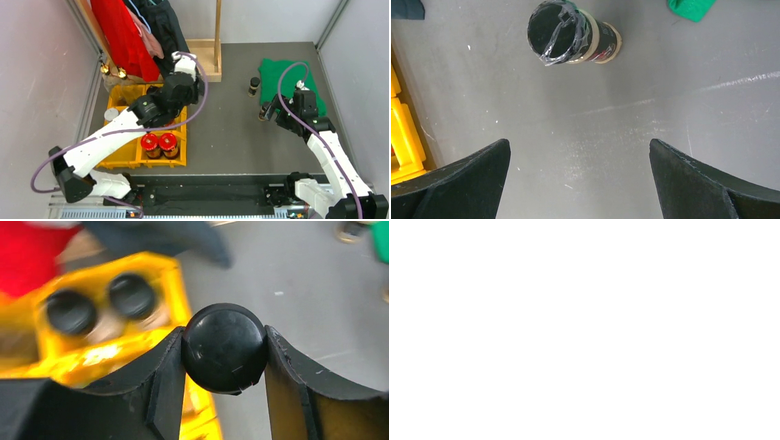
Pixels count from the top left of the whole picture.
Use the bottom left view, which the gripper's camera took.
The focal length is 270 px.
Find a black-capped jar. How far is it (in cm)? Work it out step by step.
Location: (224, 360)
Opposite edges: (224, 303), (224, 394)
Span in the image = 394 - 303 = 91 px
Physical span ≈ 4.2 cm
Distance = focal length * physical span / span in the image = 270 * 4.2 / 91 = 12.5 cm
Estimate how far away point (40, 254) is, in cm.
23.9
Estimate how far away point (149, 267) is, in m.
0.402
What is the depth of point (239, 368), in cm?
12.0
